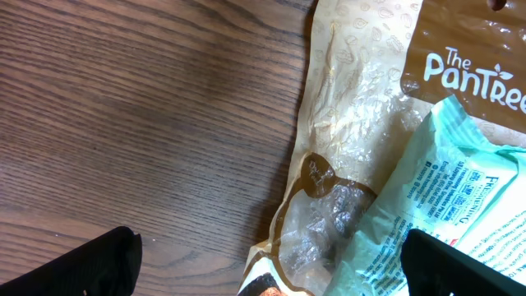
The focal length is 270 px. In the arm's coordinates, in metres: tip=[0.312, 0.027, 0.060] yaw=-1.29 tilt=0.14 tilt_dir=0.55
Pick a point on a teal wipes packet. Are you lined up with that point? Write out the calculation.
Teal wipes packet: pixel (449, 196)
Where the gripper would land: (267, 169)
Offset right in the image ≈ 0.066 m
Offset up in the image ≈ 0.017 m (measured in the arm's xy plane; from this camera angle, the point appears below the landing spot)
Image right, in the arm's axes = (cos(yaw), sin(yaw)) = (cos(-1.29), sin(-1.29)) = (0.277, -0.961)
Image up, in the arm's axes = (-sin(yaw), cos(yaw)) = (0.961, 0.277)
Move = offset right × image right + offset up × image up = 0.066 × (0.277, -0.961) + 0.017 × (0.961, 0.277) = (0.035, -0.059) m
New position = tip + move = (0.312, 0.027) + (0.035, -0.059) = (0.347, -0.032) m
Distance to move = √(0.035² + (-0.059)²) = 0.069 m
Lined up (within 0.02 m)? 0.069 ≥ 0.02, so no
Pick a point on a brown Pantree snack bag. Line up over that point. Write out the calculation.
Brown Pantree snack bag: pixel (404, 53)
Where the gripper would land: (267, 169)
Offset right in the image ≈ 0.059 m
Offset up in the image ≈ 0.065 m
Image right, in the arm's axes = (cos(yaw), sin(yaw)) = (cos(-1.29), sin(-1.29)) = (0.277, -0.961)
Image up, in the arm's axes = (-sin(yaw), cos(yaw)) = (0.961, 0.277)
Move = offset right × image right + offset up × image up = 0.059 × (0.277, -0.961) + 0.065 × (0.961, 0.277) = (0.079, -0.039) m
New position = tip + move = (0.312, 0.027) + (0.079, -0.039) = (0.391, -0.012) m
Distance to move = √(0.079² + (-0.039)²) = 0.088 m
Lined up before moving (within 0.02 m)? 0.088 ≥ 0.02, so no
